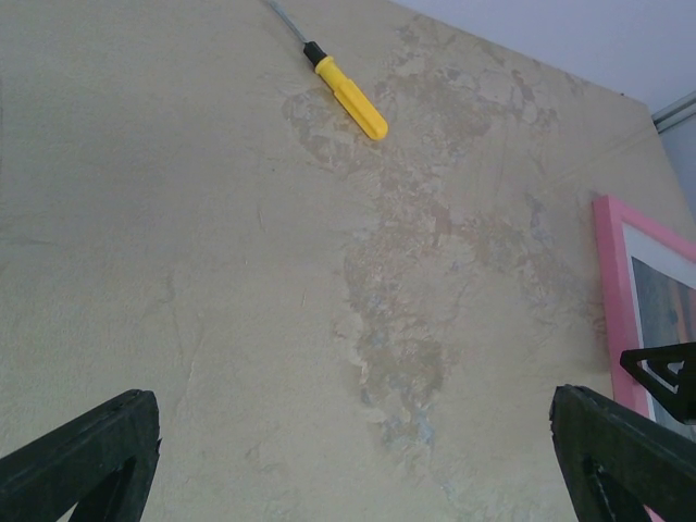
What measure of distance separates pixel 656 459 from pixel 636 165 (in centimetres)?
68.6

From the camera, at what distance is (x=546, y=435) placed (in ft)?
1.16

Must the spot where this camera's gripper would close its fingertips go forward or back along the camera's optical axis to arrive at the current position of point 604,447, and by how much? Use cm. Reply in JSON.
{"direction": "back", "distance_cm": 2.1}

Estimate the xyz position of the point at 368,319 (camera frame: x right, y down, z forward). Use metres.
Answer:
(0.013, 0.041, 0.310)

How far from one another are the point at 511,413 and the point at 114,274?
1.011 ft

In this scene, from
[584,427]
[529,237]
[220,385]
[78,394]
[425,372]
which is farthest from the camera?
[529,237]

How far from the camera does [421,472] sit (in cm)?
28.9

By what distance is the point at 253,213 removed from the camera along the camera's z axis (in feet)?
0.97

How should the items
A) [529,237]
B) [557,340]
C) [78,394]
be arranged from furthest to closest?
[529,237] > [557,340] > [78,394]

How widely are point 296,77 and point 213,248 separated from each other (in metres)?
0.17

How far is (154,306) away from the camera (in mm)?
246

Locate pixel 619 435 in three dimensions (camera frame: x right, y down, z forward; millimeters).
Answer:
(45, 29, 70)

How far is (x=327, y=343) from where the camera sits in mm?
289

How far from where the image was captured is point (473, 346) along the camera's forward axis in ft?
1.14

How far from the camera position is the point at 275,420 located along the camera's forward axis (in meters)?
0.26

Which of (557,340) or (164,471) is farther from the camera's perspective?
(557,340)

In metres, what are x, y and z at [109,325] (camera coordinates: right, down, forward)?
(-0.132, 0.035, 0.231)

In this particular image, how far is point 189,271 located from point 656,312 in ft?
1.65

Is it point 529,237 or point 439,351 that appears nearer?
point 439,351

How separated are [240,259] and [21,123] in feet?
0.48

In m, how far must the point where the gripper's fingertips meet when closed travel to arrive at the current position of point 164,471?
0.18

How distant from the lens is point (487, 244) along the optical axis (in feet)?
1.31

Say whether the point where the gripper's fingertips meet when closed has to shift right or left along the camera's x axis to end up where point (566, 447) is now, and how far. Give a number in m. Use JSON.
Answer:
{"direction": "right", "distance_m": 0.044}

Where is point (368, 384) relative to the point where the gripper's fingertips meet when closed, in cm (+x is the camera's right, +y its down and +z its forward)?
(1.1, 5.0, 19.7)

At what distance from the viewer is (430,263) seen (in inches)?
14.03

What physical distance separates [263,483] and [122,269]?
0.484ft

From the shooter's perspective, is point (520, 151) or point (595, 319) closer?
point (595, 319)
